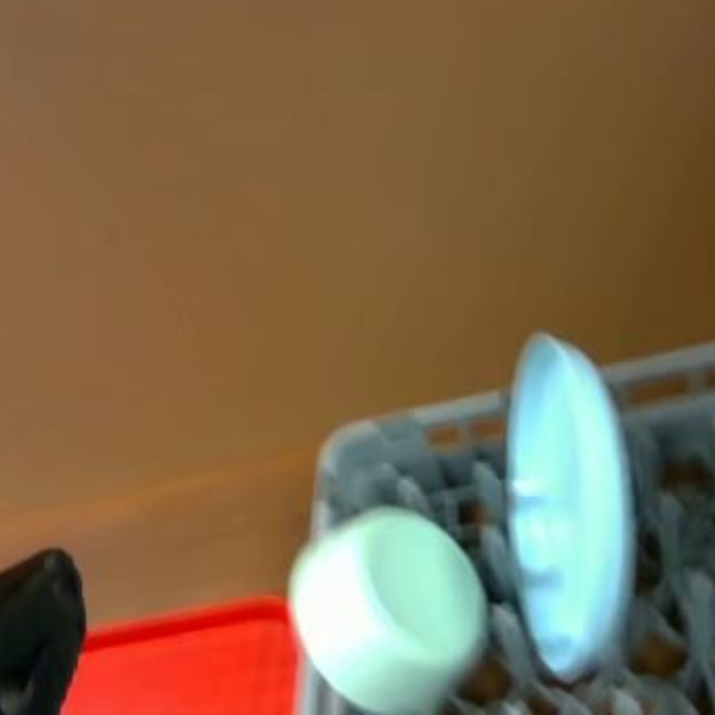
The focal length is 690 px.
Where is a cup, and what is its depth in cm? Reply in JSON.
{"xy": [387, 602], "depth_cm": 36.5}
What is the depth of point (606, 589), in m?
0.307
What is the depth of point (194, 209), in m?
0.507
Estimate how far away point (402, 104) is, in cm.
46.9
